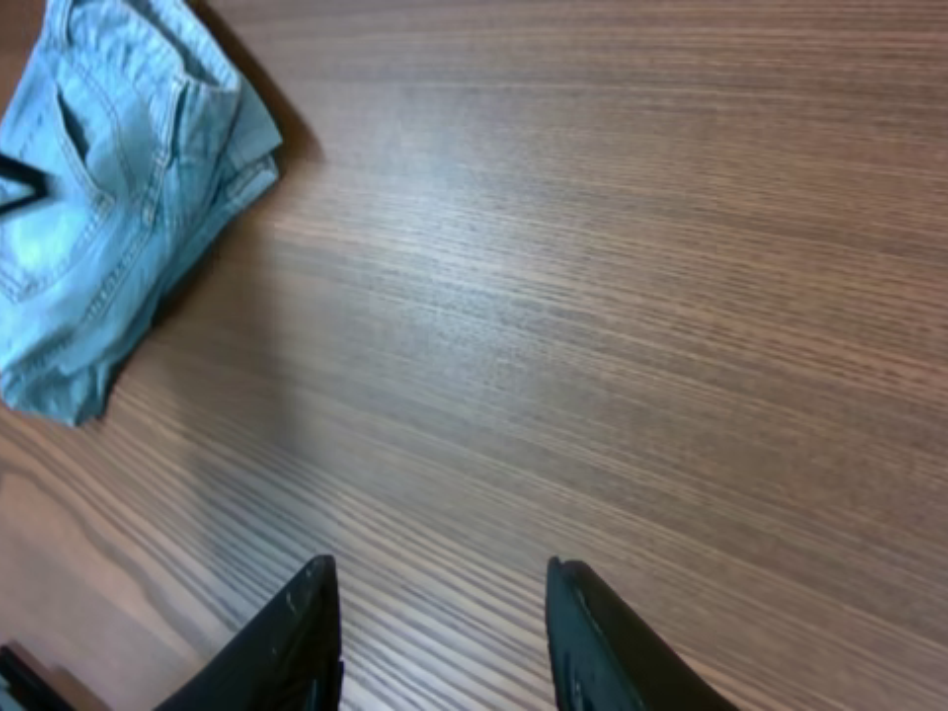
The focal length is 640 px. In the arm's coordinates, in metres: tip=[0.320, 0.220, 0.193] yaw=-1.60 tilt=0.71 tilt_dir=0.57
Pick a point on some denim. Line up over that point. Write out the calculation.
Denim: at (137, 117)
Where the gripper would land: (665, 493)
Error right in the image ≈ -0.316 m
Error up in the image ≈ 0.228 m
Image right, in the arm's axes = (cos(yaw), sin(yaw)) = (cos(-1.60), sin(-1.60)) = (-0.029, -1.000)
Image up, in the arm's axes = (-sin(yaw), cos(yaw)) = (1.000, -0.029)
Move = error right · image right + error up · image up = -0.316 · (-0.029, -1.000) + 0.228 · (1.000, -0.029) = (0.237, 0.309) m
Goal = tip + move = (0.320, 0.220) + (0.237, 0.309) = (0.557, 0.529) m
Distance to move = √(0.237² + 0.309²) = 0.389 m
Lined up before moving (within 0.02 m)? 0.389 ≥ 0.02, so no
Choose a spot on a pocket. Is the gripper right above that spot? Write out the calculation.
Pocket: at (36, 243)
Where the gripper would land: (665, 493)
Error right in the image ≈ -0.393 m
Error up in the image ≈ 0.151 m
Image right, in the arm's axes = (cos(yaw), sin(yaw)) = (cos(-1.60), sin(-1.60)) = (-0.029, -1.000)
Image up, in the arm's axes = (-sin(yaw), cos(yaw)) = (1.000, -0.029)
Move = error right · image right + error up · image up = -0.393 · (-0.029, -1.000) + 0.151 · (1.000, -0.029) = (0.162, 0.389) m
Goal = tip + move = (0.320, 0.220) + (0.162, 0.389) = (0.482, 0.609) m
Distance to move = √(0.162² + 0.389²) = 0.421 m
Lined up (within 0.02 m)? 0.421 ≥ 0.02, so no
